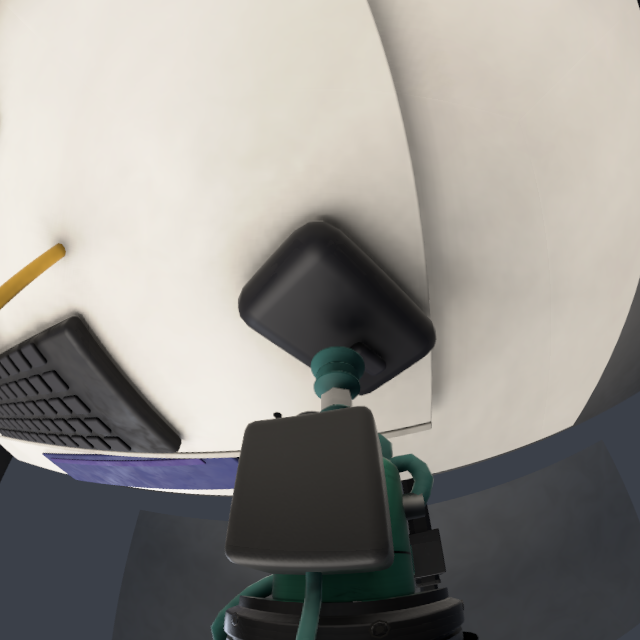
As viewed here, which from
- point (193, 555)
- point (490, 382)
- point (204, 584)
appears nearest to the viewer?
point (490, 382)

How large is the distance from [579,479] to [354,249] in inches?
153.72

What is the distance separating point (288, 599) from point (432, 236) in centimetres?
20.1

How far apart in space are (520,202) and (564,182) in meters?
0.048

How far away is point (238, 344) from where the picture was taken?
0.203m

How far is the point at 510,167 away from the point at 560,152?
51 mm

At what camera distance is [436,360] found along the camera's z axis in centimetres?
25.1

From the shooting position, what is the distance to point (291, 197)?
0.474 feet

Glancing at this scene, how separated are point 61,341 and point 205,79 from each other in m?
0.219

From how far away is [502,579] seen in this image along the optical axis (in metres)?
1.631

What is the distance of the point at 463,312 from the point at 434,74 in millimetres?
176

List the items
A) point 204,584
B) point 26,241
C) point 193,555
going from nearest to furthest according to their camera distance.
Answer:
point 26,241 < point 204,584 < point 193,555

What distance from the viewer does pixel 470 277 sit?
0.659 ft

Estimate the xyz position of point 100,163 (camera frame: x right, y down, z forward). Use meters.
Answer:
(-0.130, -0.093, 0.123)

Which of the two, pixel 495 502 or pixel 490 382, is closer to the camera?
pixel 490 382

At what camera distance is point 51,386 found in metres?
0.204

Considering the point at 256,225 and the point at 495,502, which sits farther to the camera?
the point at 495,502

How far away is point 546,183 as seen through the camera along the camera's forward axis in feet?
0.501

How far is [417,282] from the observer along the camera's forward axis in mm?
174

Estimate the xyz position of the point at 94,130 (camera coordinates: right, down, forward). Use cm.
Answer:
(-13.1, -11.0, 11.0)

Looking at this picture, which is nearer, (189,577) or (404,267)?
(404,267)

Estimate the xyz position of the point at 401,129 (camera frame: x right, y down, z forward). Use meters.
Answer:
(0.041, -0.095, 0.122)

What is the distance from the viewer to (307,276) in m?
0.136
